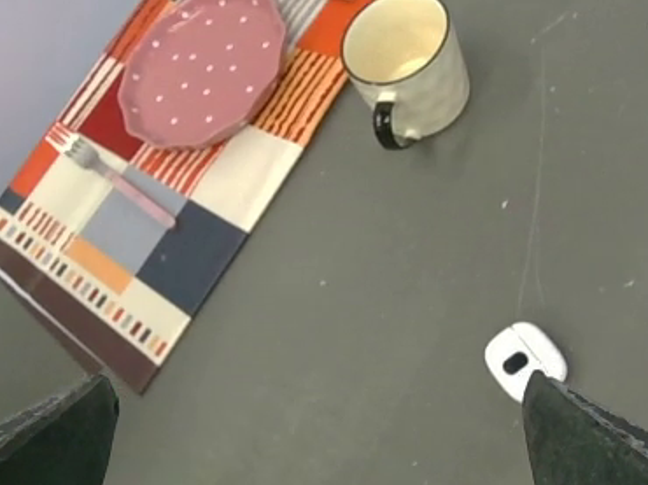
[request] Tell me the distance from the viewpoint to the surface at 500,207. (Unit: cm)
[reply] 54.0 cm
[request] Any idea how far the surface at 401,175 is from the surface at 480,484, in cm?
[reply] 26.1 cm
[request] I'd like the distance from the camera to the surface at 154,473. (Unit: cm)
[reply] 56.8 cm
[request] The surface at 480,484 — depth, in cm?
[reply] 46.0 cm
